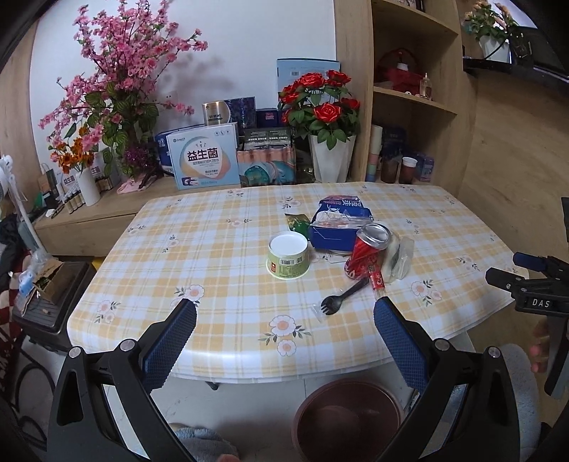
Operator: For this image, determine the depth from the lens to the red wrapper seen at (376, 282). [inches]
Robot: 13.8 in
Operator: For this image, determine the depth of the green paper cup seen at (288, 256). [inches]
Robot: 14.7 in
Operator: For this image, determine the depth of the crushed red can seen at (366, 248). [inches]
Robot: 12.8 in
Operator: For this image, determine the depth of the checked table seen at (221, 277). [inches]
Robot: 15.8 in
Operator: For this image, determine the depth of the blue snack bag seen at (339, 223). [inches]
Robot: 17.3 in
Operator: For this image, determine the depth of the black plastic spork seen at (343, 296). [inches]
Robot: 13.6 in
